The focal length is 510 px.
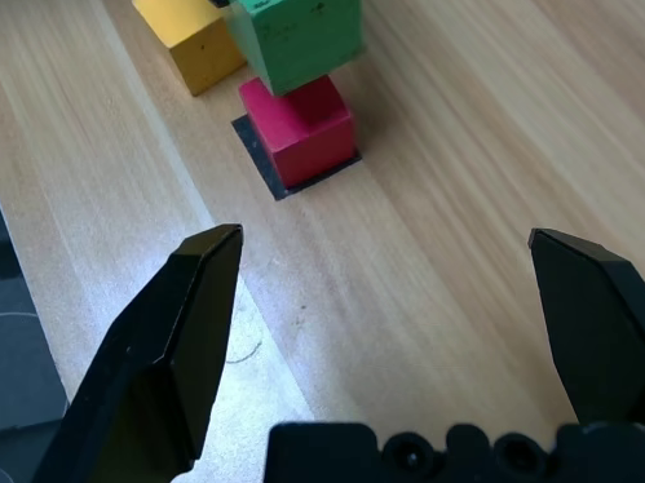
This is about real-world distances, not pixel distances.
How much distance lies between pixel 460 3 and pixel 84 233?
239 millimetres

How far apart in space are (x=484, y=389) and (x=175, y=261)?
0.528ft

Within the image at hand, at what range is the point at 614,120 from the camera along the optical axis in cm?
25.4

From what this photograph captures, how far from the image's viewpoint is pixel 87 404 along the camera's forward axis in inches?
2.92

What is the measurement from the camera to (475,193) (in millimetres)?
247

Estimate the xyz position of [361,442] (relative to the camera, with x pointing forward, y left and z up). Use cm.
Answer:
(6.2, -0.5, -2.4)

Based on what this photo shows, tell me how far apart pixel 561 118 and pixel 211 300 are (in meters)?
0.225

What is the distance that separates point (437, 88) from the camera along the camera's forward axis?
0.269 metres

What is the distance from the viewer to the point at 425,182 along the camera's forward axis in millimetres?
251

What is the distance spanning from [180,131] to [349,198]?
0.320 ft

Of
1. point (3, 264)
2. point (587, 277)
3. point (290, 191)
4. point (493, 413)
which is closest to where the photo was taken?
point (587, 277)

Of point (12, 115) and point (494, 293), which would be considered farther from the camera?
point (12, 115)

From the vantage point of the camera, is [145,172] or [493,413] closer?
[493,413]

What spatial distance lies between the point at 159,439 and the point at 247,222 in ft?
0.559

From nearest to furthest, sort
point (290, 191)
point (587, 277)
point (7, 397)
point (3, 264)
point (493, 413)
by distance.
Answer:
1. point (587, 277)
2. point (493, 413)
3. point (290, 191)
4. point (3, 264)
5. point (7, 397)

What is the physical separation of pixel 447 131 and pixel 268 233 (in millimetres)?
105

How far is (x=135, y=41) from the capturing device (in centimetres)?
29.3

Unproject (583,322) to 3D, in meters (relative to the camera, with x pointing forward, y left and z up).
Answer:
(0.101, -0.052, -0.016)

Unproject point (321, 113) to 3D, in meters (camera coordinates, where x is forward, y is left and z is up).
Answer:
(0.226, 0.000, 0.057)

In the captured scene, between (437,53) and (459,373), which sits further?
(437,53)

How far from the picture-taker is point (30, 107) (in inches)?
11.13

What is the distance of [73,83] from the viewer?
0.939 feet

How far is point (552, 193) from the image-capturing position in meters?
0.244
